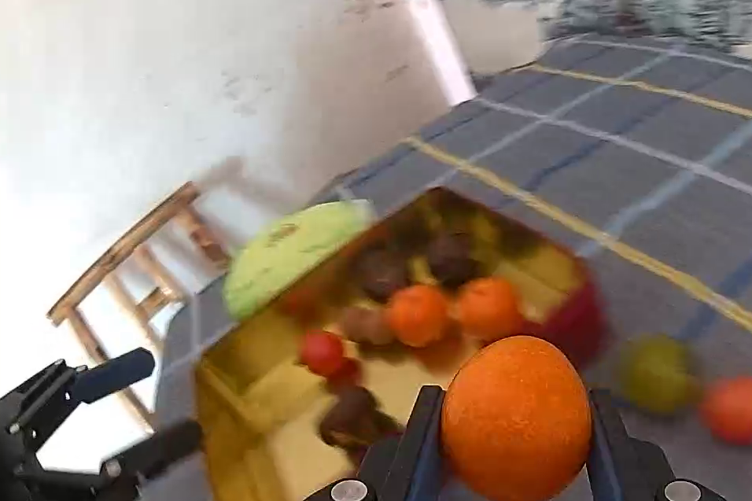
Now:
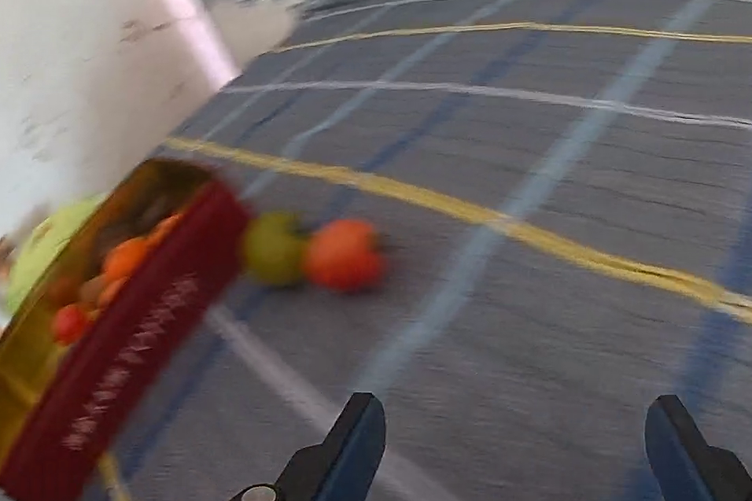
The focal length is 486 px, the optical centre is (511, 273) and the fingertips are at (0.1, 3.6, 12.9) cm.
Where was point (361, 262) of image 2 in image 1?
out of view
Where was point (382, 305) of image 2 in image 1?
out of view
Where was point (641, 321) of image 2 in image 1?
out of view
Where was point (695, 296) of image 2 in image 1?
out of view
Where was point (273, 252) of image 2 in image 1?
[666, 385]
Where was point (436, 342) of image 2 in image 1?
out of view
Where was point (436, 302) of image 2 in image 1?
out of view
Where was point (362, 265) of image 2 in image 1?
out of view
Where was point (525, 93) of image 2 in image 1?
out of view
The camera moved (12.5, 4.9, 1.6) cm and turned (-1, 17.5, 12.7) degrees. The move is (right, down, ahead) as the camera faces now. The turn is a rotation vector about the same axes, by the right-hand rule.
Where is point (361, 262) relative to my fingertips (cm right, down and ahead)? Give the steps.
Match in image 1: out of view, so can't triangulate
Estimated depth ≈ 19.7 cm
Right of the camera ≈ -6.3 cm
Down from the camera ≈ -0.4 cm
Offset = (right, down, depth) - fingertips = (-6.3, -0.4, 19.7) - (0.1, 3.6, 12.9) = (-6.4, -4.0, 6.8) cm
Is that point where the fingertips would close? no
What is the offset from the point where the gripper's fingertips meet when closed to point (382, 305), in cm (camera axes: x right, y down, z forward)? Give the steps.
Match in image 1: out of view, so can't triangulate
Estimated depth ≈ 20.2 cm
Right of the camera ≈ -5.5 cm
Down from the camera ≈ 1.4 cm
Offset = (right, down, depth) - fingertips = (-5.5, 1.4, 20.2) - (0.1, 3.6, 12.9) = (-5.6, -2.2, 7.3) cm
Is that point where the fingertips would close? no
